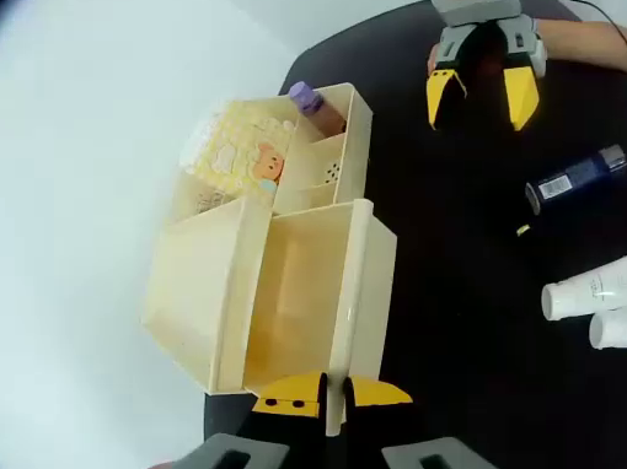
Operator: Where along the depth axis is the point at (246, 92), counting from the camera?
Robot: 0.512 m.
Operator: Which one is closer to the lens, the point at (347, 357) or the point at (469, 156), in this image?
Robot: The point at (347, 357).
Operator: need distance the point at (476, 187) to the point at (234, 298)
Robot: 0.228 m.
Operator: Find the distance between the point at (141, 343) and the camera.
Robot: 0.309 m.
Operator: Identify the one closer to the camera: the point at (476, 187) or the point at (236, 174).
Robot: The point at (476, 187).
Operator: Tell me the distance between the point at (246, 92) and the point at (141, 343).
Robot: 0.532 m.
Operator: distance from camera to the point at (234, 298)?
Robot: 0.159 m.
